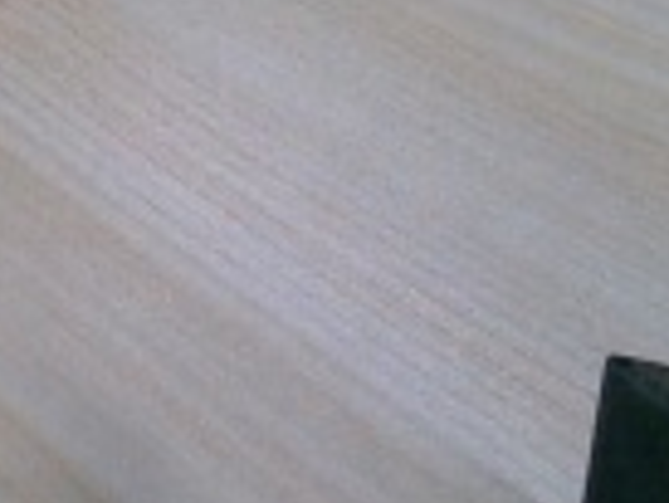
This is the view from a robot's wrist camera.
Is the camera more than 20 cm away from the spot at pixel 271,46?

No

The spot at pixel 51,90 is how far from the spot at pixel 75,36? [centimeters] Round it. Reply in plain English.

Around 1 cm.

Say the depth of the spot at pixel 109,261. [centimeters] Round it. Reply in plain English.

About 14 cm.

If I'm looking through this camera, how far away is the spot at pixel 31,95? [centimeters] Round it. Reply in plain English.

I'd estimate 16 cm.

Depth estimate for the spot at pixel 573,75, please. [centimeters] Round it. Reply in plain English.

15 cm.

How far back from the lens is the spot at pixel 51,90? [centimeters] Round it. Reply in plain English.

It's 16 cm away.

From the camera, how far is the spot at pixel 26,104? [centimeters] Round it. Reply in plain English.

Close to 16 cm.

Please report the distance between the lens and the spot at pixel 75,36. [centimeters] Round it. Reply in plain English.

It's roughly 17 cm from the lens.

